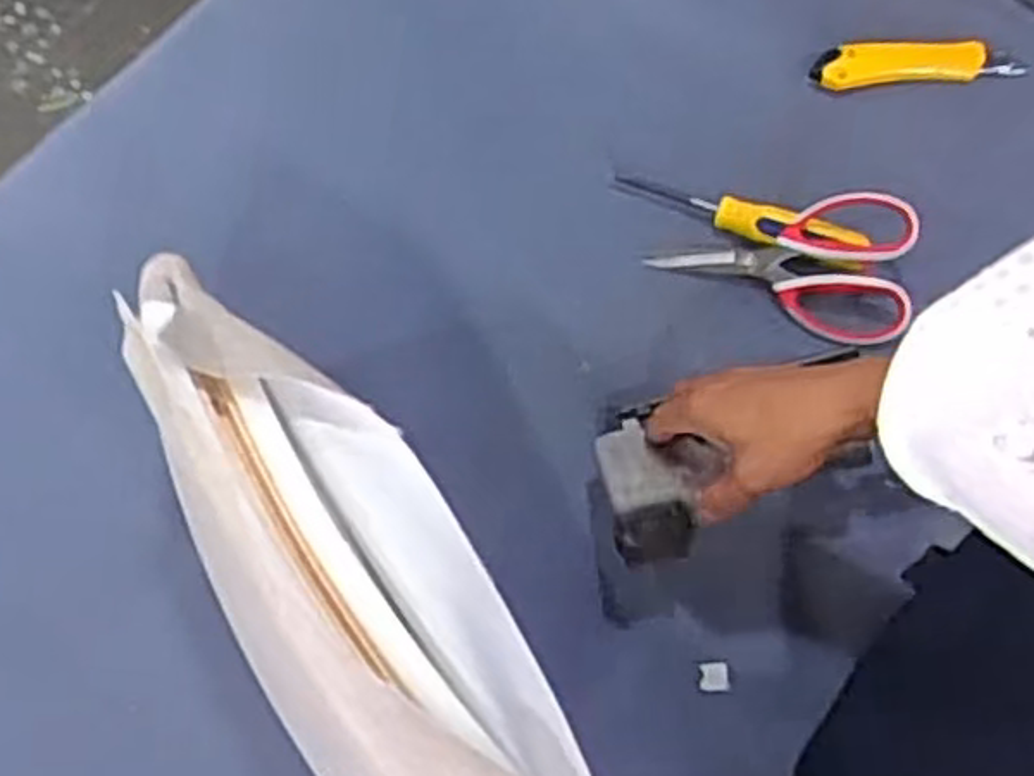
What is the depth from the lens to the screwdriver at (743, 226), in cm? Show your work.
Edges: (614, 174), (866, 246)
Actual size parallel to the image plane ≈ 19.5 cm
Size in the image = √((866 - 614)² + (246 - 174)²) = 262 px
Focal length ≈ 1100 px
Depth = focal length · actual size / size in the image = 1100 · 19.5 / 262 = 81.9 cm
